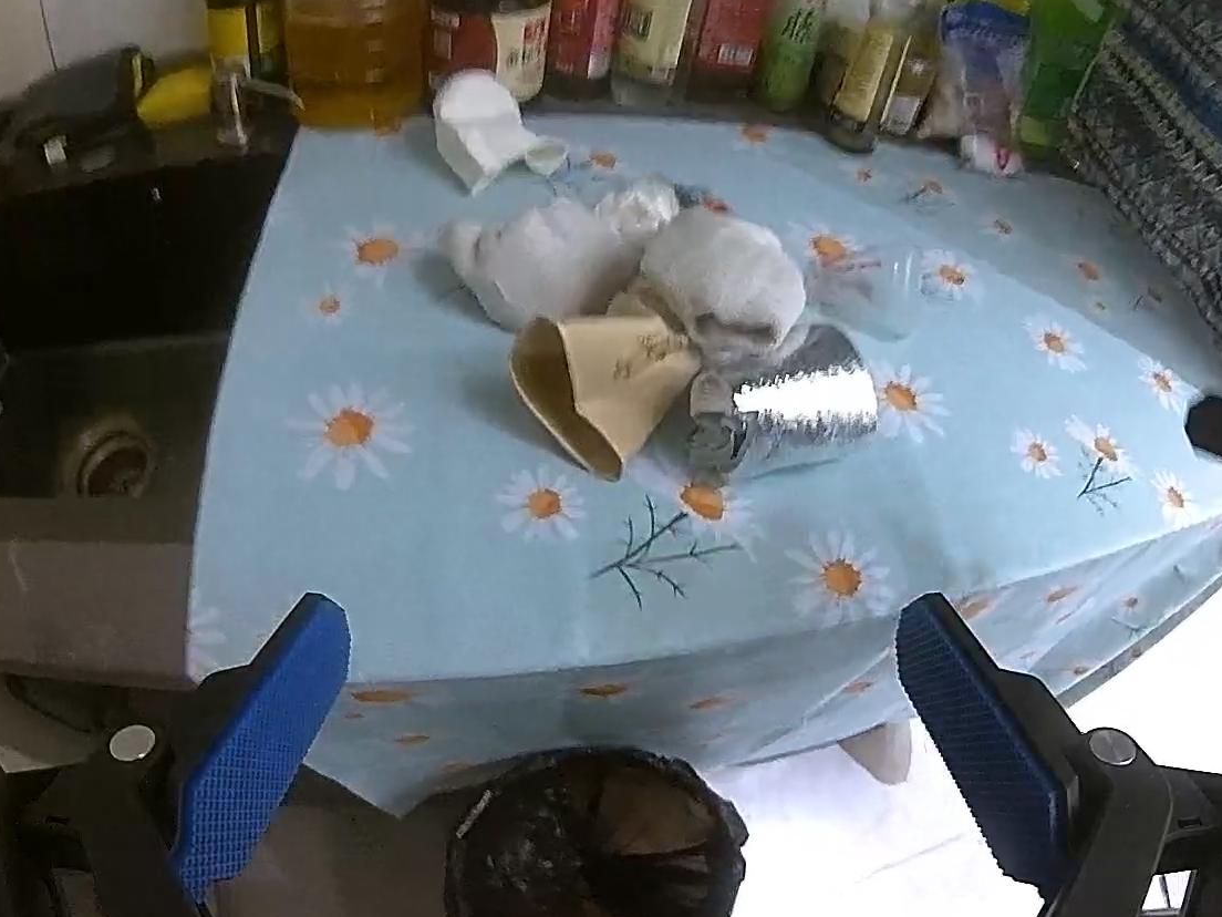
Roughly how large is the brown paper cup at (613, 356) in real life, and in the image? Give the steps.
True size ≈ 7.4 cm
Opposite edges: (546, 429), (655, 312)
Size in the image = sqrt((655 - 546)^2 + (429 - 312)^2) = 160 px
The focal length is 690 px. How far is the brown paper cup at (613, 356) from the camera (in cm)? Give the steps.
Distance = focal length * true size / size in the image = 690 * 7.4 / 160 = 31.9 cm
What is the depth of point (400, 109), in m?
0.492
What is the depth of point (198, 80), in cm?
46.4
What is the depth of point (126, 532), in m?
0.260
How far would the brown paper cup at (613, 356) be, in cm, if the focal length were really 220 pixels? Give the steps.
Distance = focal length * true size / size in the image = 220 * 7.4 / 160 = 10.2 cm
